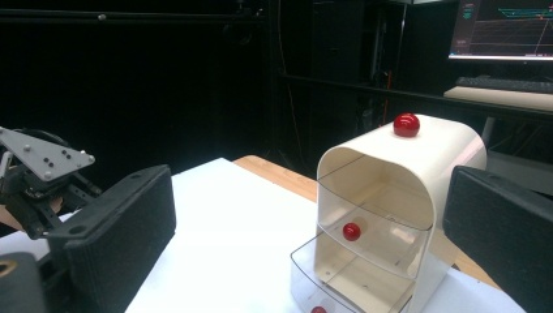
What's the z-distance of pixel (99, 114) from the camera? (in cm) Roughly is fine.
approximately 110 centimetres
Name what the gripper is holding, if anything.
Nothing
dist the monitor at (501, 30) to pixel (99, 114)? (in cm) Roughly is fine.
approximately 174 centimetres
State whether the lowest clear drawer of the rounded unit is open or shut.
The lowest clear drawer is pulled open.
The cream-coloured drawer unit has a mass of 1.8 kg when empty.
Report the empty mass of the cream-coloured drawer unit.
The empty drawer unit has a mass of 1.8 kg.
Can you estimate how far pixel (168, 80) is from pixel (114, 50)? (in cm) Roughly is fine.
approximately 24 centimetres
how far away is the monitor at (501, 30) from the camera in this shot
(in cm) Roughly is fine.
approximately 125 centimetres
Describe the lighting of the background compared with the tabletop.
Dark background, brightly lit tabletop
